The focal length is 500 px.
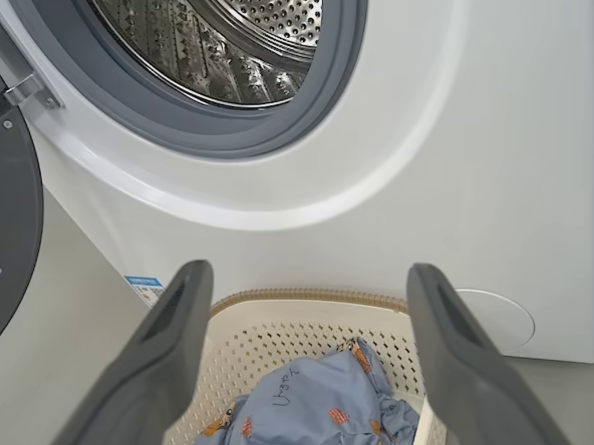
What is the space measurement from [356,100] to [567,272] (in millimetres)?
214

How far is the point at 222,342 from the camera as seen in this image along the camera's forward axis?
1.847 ft

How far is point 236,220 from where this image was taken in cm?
51.3

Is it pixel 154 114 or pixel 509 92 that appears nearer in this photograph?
pixel 509 92

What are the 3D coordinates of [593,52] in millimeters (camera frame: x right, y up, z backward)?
(169, 97, -279)

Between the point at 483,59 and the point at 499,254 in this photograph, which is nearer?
the point at 483,59

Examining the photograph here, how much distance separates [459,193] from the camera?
37.9 cm

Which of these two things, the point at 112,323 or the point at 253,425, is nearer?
the point at 253,425

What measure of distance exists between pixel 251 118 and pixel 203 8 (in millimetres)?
249

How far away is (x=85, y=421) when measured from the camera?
7.0 centimetres

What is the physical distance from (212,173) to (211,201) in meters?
0.038

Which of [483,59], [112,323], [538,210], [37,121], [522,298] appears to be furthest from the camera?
[112,323]

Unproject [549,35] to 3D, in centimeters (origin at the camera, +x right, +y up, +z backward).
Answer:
(14.3, 10.6, -27.7)

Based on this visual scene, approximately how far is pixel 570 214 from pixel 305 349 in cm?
32.1

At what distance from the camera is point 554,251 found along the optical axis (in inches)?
15.11

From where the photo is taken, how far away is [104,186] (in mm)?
548

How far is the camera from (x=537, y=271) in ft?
1.329

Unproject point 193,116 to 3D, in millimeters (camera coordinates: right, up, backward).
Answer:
(-102, 103, -480)

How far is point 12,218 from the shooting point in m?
0.483

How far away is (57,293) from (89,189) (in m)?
0.474

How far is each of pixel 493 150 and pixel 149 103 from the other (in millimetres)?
321

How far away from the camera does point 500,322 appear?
46.3 cm

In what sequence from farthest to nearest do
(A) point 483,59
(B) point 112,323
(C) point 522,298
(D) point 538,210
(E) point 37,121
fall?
(B) point 112,323
(E) point 37,121
(C) point 522,298
(D) point 538,210
(A) point 483,59
